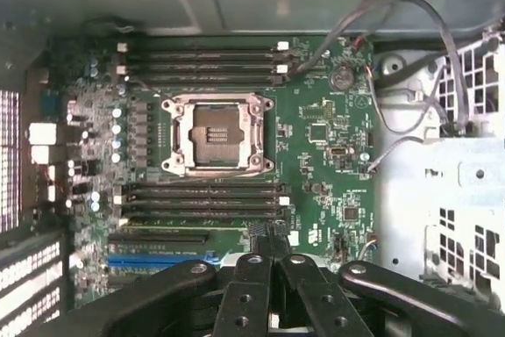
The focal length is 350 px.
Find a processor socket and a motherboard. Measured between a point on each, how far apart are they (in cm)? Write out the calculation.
Processor socket: pixel (216, 128), depth ≈ 31.8 cm
Motherboard: pixel (202, 143), depth ≈ 31.7 cm
Offset across the image ≈ 1.9 cm
Depth offset = 31.8 − 31.7 = 0.1 cm
Total distance = √(offset across the image² + depth offset²) = √(1.9² + 0.1²) = 1.9 cm
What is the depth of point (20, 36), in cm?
25.2
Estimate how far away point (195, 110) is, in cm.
31.8
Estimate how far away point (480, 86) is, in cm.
26.5
